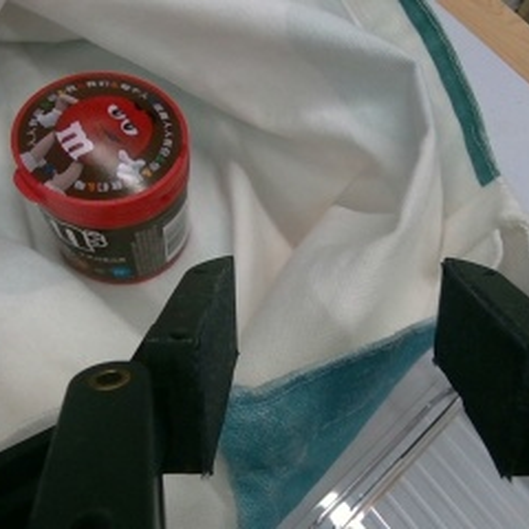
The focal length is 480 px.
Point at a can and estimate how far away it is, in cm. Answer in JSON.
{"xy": [100, 148], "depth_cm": 17.2}
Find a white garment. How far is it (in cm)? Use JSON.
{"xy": [338, 192], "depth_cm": 22.4}
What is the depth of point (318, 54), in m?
0.20
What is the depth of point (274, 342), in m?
0.16
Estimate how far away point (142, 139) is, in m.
0.18
